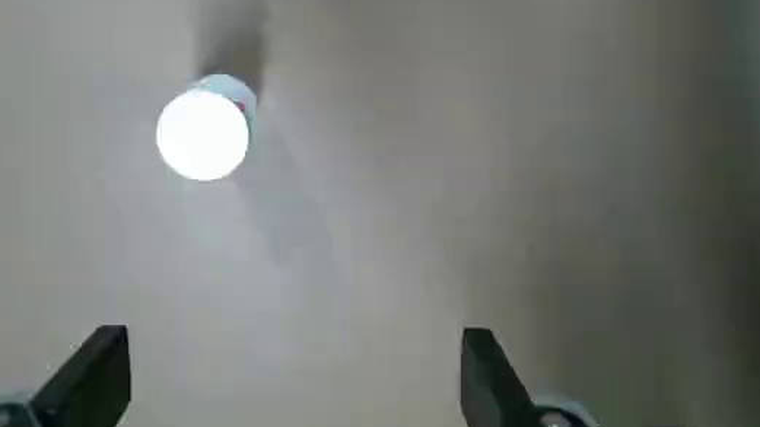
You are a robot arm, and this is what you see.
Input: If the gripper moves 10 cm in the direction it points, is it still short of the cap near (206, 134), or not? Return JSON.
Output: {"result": true}
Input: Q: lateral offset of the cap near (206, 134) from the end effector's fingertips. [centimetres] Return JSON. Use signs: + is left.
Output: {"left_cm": 8}
